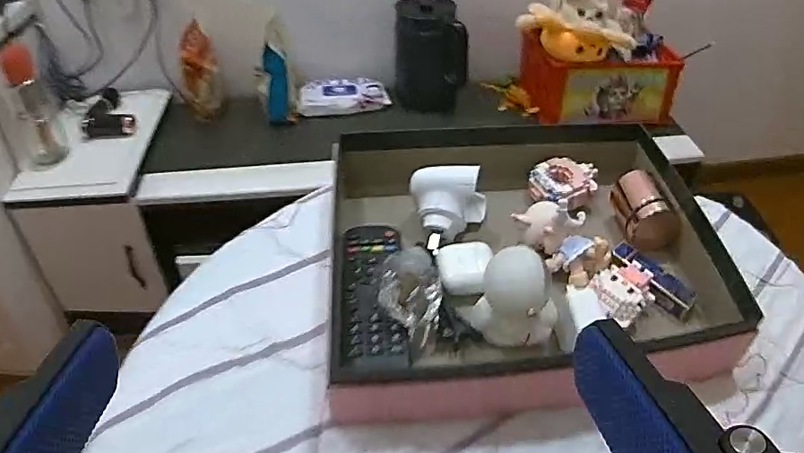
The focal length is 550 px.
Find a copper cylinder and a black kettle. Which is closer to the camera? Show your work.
Copper cylinder: pixel (650, 220), depth ≈ 37.8 cm
Black kettle: pixel (431, 42), depth ≈ 107.8 cm
Depths: 37.8 < 107.8
Answer: copper cylinder
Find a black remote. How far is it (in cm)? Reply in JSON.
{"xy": [371, 337], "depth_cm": 33.6}
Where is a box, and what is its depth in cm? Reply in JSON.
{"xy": [595, 91], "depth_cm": 105.2}
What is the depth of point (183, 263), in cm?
109.3
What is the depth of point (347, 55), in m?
1.249
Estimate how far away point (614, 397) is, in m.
0.087
